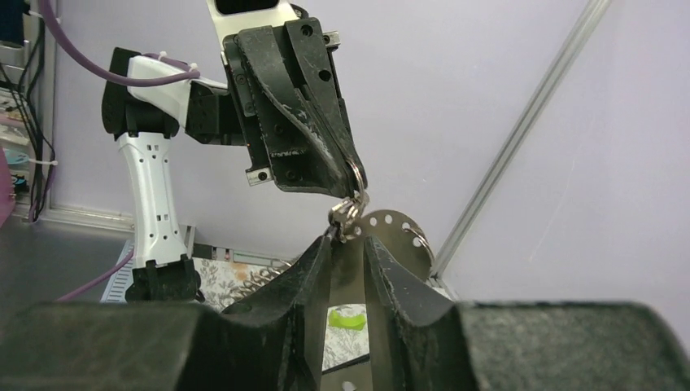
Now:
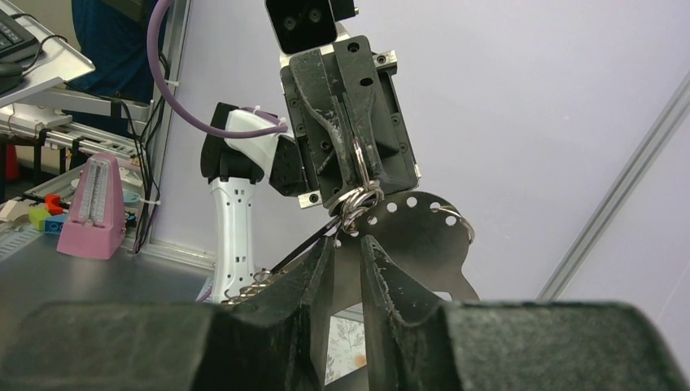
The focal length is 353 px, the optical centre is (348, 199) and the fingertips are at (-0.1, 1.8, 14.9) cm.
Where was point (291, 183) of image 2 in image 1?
[210, 133]
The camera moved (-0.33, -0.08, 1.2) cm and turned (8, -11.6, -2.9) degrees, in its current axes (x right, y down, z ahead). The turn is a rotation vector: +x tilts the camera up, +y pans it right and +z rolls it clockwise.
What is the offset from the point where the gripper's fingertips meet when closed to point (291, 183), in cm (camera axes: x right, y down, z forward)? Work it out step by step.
Match in image 1: (210, 133)
Lens distortion: small
With the camera's turn undone = (210, 133) rotated by (-8, 11.6, 2.9) degrees = (291, 181)
Shift in y = 181 - 183 = -2 px, too small to triangulate
Depth by eye ≈ 34.3 cm
Right of the camera = (x - centre x) · depth / focal length = (291 - 348) · 34.3 / 353 = -5.5 cm
Down from the camera = (y - centre y) · depth / focal length = (183 - 199) · 34.3 / 353 = -1.6 cm
Offset = (right, down, depth) - fingertips = (-5.5, -1.6, 34.3) - (-0.1, 1.8, 14.9) = (-5.4, -3.4, 19.4) cm
Between the fingers? no
